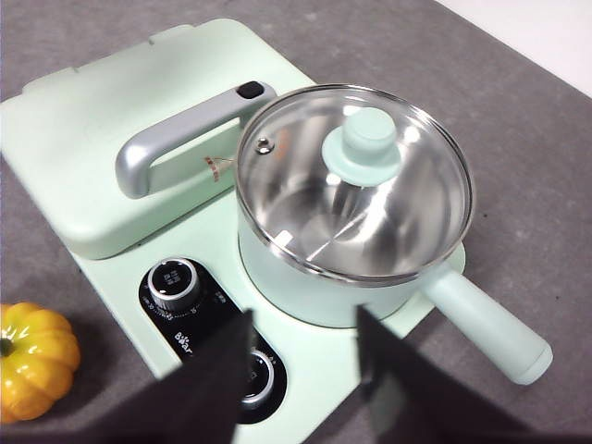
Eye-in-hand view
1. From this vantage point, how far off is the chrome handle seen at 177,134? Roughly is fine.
29 cm.
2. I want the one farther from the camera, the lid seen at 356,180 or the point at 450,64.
The point at 450,64.
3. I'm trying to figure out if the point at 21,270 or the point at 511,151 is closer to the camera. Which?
The point at 21,270.
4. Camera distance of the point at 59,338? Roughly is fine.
29 cm.
